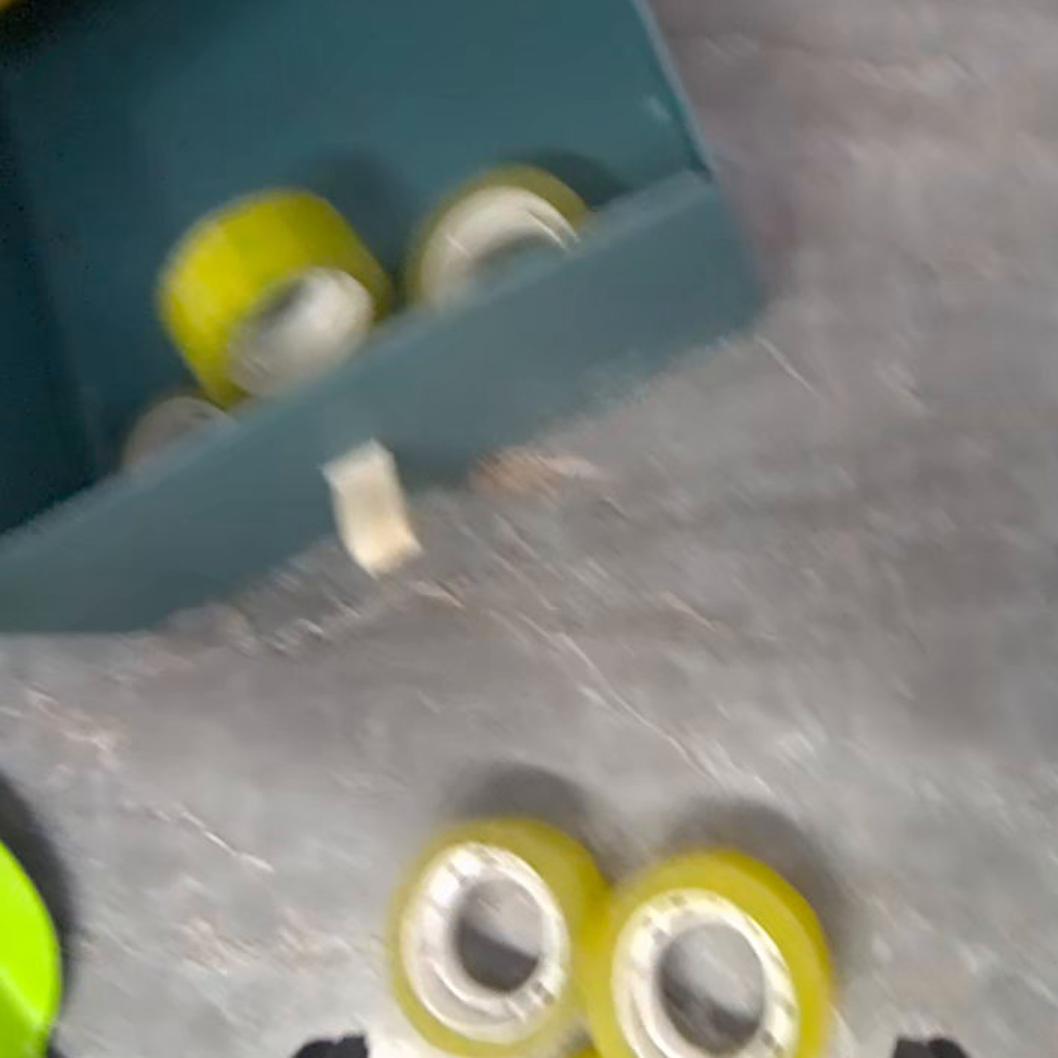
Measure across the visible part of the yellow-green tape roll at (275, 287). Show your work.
Real size ≈ 4.5 cm
Opposite edges: (178, 348), (357, 236)
Size in pixels = sqrt((357 - 178)^2 + (348 - 236)^2) = 211 px
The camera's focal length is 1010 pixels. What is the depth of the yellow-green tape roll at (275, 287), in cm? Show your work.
Depth = focal length * real size / size in pixels = 1010 * 4.5 / 211 = 21.5 cm
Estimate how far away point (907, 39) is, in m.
0.228
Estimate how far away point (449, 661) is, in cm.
23.9
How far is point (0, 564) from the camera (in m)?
0.197
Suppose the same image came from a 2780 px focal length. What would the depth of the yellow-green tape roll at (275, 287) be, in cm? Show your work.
Depth = focal length * real size / size in pixels = 2780 * 4.5 / 211 = 59.3 cm
